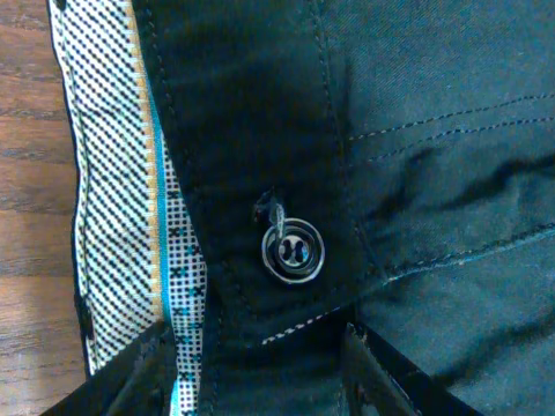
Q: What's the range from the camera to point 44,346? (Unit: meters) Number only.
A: 0.089
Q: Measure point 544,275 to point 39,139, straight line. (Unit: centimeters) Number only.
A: 14.7
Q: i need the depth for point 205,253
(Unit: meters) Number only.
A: 0.091
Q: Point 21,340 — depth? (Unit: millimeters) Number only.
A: 88
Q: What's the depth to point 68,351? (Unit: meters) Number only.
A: 0.091
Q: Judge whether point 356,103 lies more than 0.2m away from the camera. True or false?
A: false
